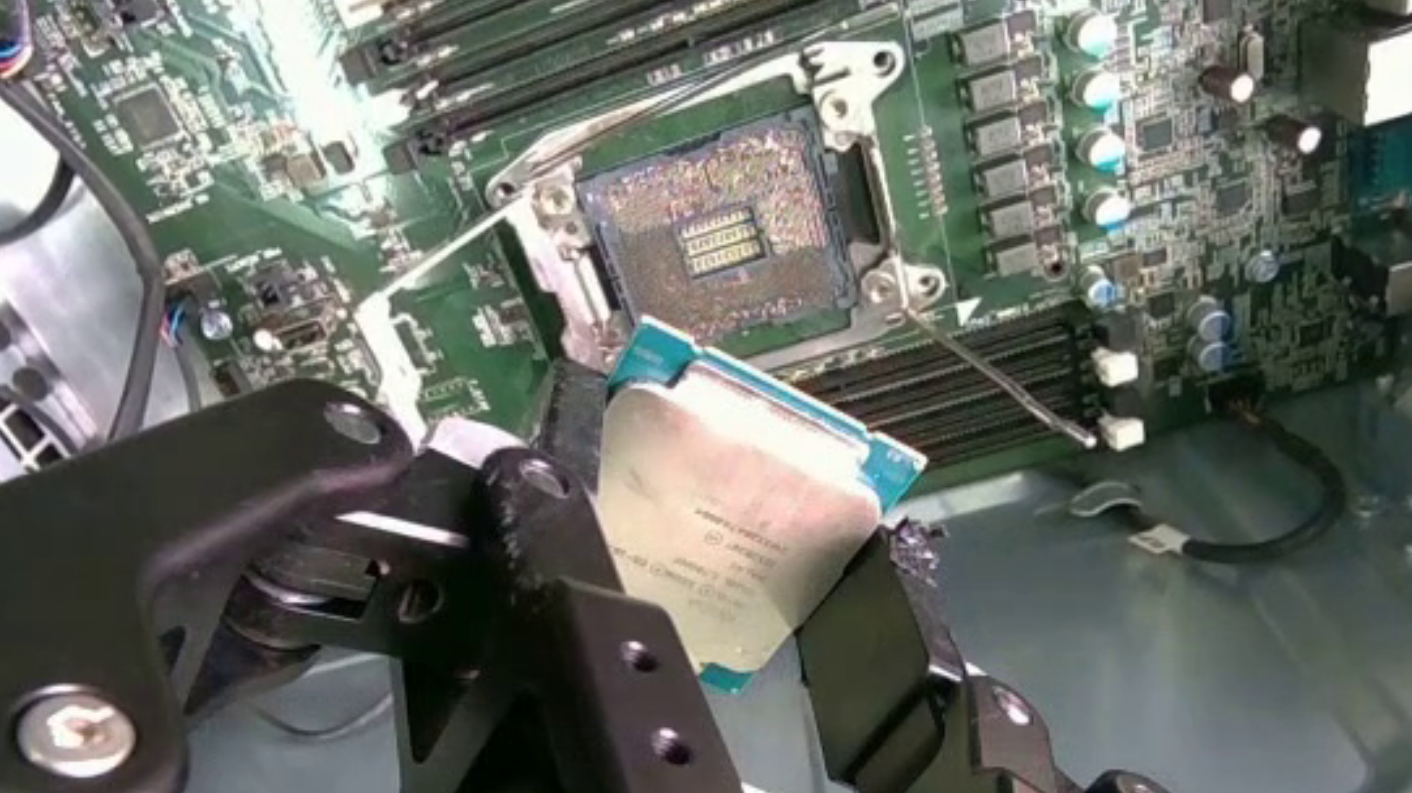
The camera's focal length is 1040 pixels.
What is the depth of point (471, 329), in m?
0.28
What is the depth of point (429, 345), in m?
0.28
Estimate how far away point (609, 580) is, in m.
0.10
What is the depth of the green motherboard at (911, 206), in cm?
25.8
